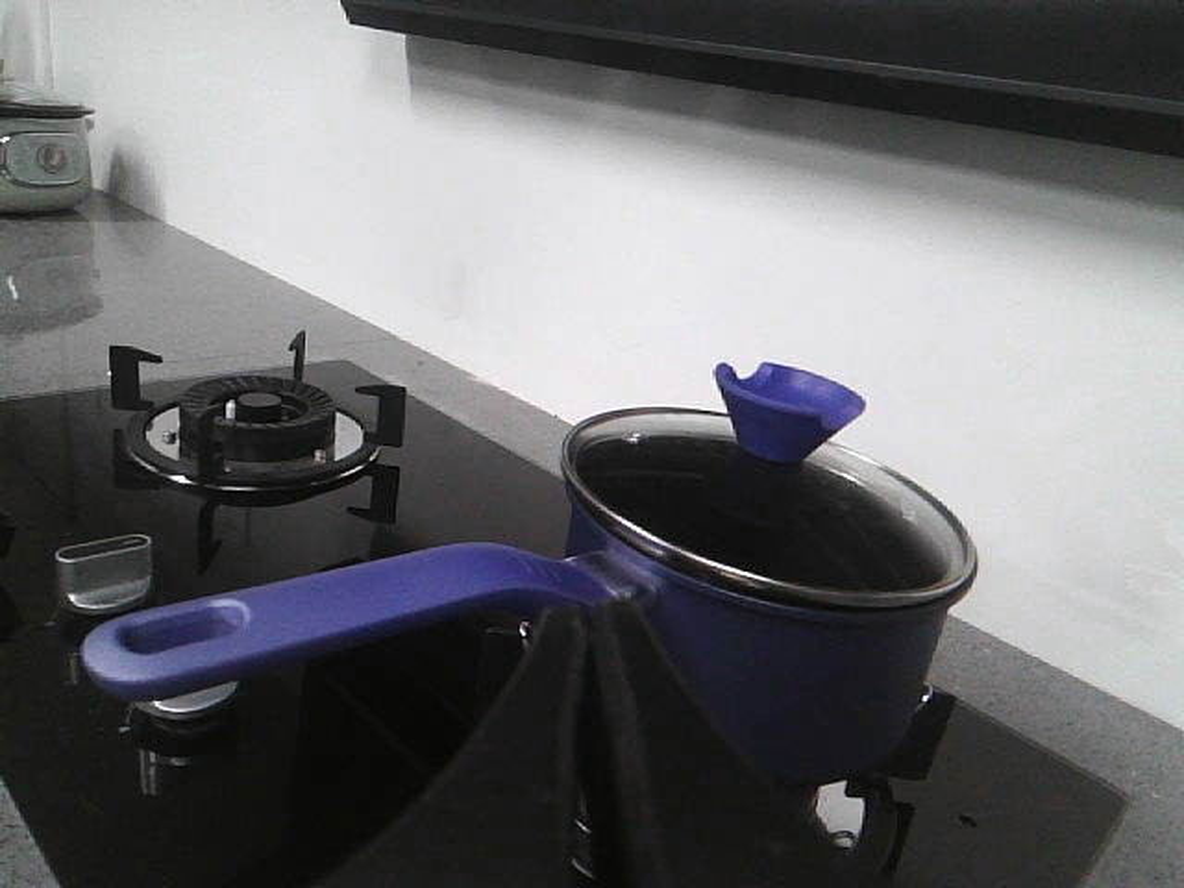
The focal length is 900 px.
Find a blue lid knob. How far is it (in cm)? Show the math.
Pixel: (787, 407)
Edges: (727, 412), (861, 412)
Span in the image = 861 − 727 = 134 px
Actual span ≈ 5.2 cm
Depth = focal length × actual span ÷ span in the image = 900 × 5.2 ÷ 134 = 34.9 cm
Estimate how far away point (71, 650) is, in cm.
44.5
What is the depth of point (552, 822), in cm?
6.4
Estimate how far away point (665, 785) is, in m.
0.070
